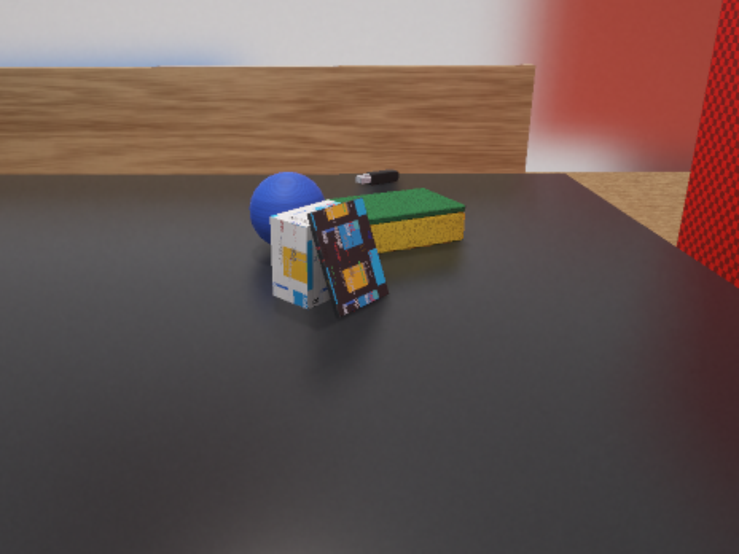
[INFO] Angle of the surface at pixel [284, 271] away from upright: 0°
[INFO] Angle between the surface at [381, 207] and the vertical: 90°
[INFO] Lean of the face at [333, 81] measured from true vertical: 0°
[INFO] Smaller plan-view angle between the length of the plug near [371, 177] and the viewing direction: 57°
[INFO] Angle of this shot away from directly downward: 68°
